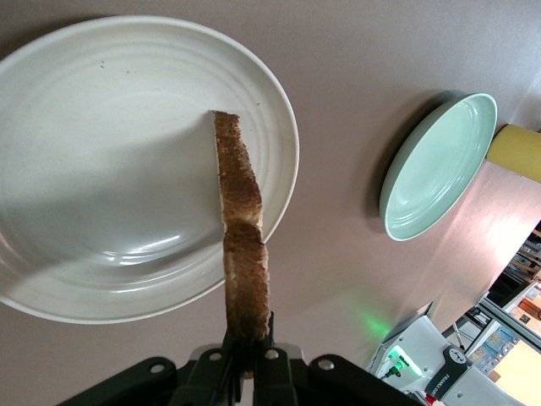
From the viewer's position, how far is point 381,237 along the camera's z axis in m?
0.465

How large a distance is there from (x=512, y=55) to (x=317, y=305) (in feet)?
1.335

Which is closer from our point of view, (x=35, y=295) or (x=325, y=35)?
(x=35, y=295)

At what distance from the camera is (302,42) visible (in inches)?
8.93

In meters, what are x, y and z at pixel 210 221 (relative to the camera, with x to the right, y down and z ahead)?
(-0.048, 0.011, 0.249)

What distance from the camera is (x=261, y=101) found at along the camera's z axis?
0.216 meters

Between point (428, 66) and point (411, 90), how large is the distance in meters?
0.028

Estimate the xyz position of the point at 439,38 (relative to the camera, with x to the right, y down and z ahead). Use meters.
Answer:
(0.158, -0.160, 0.309)

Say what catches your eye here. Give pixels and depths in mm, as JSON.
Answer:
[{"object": "slice", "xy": [241, 246], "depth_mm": 120}, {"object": "plate", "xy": [101, 186], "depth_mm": 188}]

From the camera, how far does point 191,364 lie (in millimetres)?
118

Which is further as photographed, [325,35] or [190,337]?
[190,337]

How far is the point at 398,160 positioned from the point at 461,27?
139 mm

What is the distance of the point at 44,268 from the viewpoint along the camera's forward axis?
0.623ft

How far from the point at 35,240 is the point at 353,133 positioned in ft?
0.852

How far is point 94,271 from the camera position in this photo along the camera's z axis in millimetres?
213

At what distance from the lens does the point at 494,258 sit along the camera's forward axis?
1033 millimetres

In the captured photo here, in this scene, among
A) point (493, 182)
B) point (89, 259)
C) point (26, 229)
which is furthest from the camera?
point (493, 182)

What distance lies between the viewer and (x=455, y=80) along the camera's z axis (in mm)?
360
